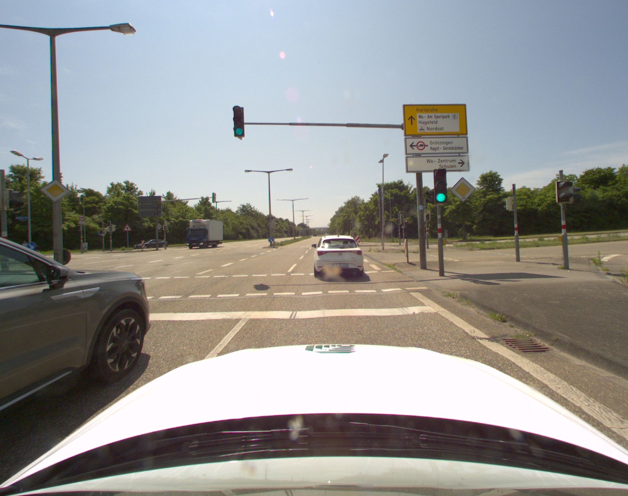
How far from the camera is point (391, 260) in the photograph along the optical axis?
15442 mm

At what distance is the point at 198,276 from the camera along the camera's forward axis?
1139cm

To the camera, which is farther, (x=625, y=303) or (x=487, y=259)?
(x=487, y=259)

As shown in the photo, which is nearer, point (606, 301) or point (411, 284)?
point (606, 301)

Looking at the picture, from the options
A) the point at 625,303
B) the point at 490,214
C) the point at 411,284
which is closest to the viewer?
the point at 625,303

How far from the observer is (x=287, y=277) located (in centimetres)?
1075

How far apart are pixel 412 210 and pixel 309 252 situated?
142 ft

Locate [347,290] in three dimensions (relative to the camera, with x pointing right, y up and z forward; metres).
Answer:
(0.89, -1.08, 7.99)

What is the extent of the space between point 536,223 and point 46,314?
63.0 metres

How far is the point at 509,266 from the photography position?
1169 cm

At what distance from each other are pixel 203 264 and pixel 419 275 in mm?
10866

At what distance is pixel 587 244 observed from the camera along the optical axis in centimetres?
2166

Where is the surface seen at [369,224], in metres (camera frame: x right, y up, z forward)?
(10.72, 4.50, 58.20)

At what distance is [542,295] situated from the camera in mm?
6006

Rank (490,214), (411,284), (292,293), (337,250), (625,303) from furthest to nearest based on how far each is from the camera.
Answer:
1. (490,214)
2. (337,250)
3. (411,284)
4. (292,293)
5. (625,303)

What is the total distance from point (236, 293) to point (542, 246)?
23.7 metres

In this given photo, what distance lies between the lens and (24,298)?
240 cm

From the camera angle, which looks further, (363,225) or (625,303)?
(363,225)

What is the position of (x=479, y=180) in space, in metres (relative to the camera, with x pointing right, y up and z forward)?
(28.32, 11.42, 50.05)

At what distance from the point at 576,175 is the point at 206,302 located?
6721 cm

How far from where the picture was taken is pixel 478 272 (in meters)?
10.2

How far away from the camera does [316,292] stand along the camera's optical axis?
790cm

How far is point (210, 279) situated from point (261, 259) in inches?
315
